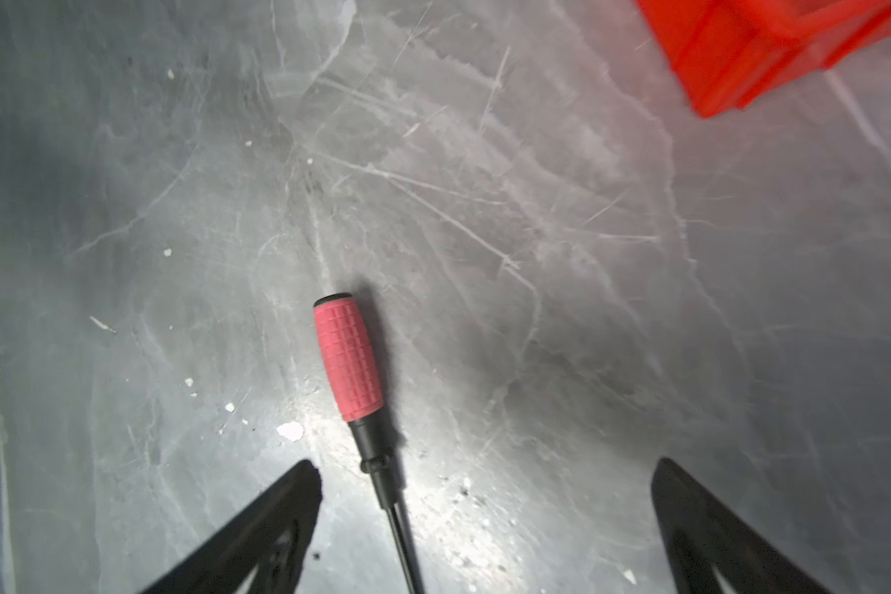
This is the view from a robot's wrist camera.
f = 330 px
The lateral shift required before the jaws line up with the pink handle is 2.3 in to the left.
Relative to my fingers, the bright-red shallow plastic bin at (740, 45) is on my right.
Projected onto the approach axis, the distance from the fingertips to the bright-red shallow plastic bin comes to 3.8 in.
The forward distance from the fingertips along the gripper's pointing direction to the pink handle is 2.6 in.
